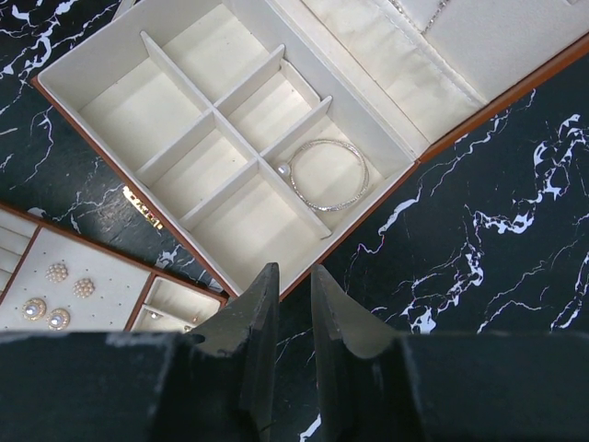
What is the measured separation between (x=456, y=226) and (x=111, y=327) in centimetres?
30.9

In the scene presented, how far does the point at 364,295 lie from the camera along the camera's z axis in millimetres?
323

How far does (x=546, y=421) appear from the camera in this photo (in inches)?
1.13

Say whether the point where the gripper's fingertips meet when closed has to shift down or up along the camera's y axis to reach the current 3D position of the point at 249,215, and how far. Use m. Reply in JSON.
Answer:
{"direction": "up", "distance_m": 0.027}

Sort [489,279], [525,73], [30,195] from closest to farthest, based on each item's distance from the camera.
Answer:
1. [525,73]
2. [30,195]
3. [489,279]

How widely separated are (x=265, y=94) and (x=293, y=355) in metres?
0.23

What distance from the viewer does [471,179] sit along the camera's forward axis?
1.145ft

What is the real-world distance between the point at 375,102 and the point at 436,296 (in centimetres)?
18.3

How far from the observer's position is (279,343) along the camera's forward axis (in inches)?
12.16

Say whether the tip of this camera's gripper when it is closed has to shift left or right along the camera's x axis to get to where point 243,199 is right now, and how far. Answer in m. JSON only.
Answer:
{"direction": "left", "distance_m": 0.045}

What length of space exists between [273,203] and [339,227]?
6.2 cm

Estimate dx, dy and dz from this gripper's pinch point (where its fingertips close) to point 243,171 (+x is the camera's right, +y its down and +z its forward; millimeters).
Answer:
(-41, -61, 131)

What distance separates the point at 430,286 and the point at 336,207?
4.56 inches

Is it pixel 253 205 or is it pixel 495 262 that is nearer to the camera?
pixel 253 205

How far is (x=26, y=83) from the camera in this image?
29.9 centimetres

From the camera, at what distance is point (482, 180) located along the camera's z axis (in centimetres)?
35.1

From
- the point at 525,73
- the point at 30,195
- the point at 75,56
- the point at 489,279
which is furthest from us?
the point at 489,279

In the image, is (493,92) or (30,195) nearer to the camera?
(493,92)

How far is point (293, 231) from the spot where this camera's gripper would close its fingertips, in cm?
16.5

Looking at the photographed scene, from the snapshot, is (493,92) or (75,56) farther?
(75,56)

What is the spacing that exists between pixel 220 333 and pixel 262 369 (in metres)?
0.01

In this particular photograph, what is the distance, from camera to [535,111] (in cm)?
36.7

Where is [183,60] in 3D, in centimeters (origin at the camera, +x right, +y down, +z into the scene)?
(-10.0, -14.4, 31.4)

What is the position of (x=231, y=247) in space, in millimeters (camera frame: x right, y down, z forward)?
(-56, 19, 305)

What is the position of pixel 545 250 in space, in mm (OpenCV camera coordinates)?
(245, 25, 353)

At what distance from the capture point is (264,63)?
0.29m

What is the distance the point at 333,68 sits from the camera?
274 millimetres
